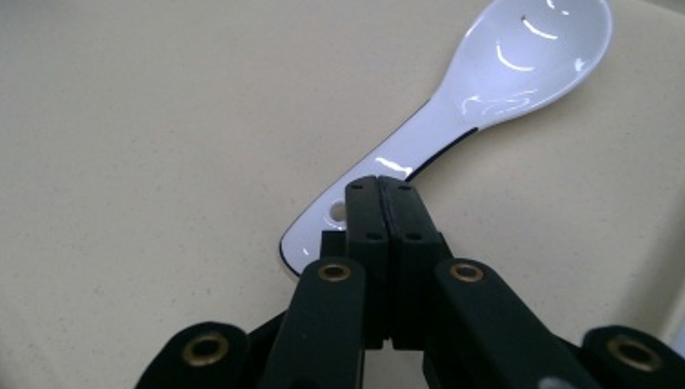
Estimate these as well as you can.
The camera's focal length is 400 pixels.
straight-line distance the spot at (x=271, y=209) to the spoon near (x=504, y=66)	9.9 cm
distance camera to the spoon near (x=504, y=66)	14.5 cm
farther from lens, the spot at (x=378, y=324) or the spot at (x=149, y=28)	the spot at (x=149, y=28)
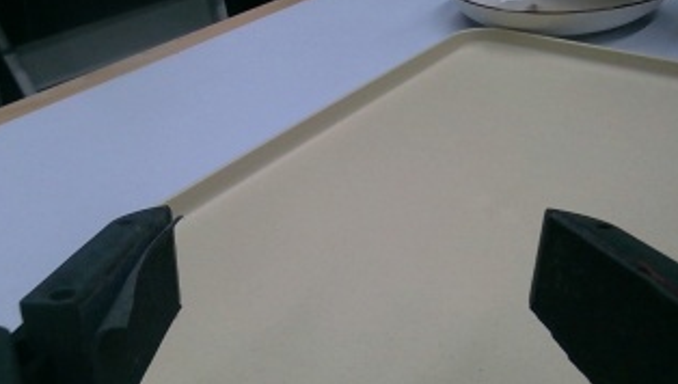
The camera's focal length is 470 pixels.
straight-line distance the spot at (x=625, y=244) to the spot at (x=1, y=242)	29.8 cm
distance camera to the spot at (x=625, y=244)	8.4 cm
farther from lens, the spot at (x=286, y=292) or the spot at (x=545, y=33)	the spot at (x=545, y=33)
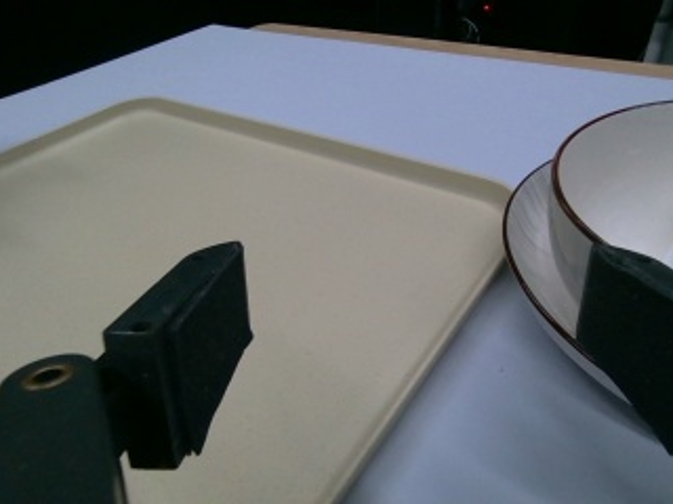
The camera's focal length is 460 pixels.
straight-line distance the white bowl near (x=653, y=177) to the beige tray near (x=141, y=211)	28.0 cm
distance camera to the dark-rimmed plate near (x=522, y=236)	19.0 cm
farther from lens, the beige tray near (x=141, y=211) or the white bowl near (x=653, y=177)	the beige tray
